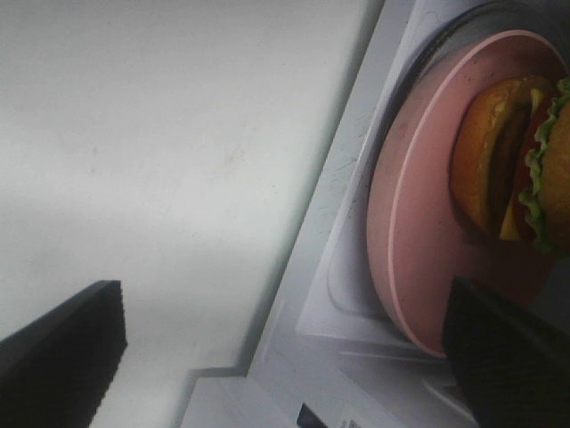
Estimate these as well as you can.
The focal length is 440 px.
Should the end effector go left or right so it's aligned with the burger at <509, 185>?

right

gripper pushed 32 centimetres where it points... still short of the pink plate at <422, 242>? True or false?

false

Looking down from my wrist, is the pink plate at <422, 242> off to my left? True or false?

false

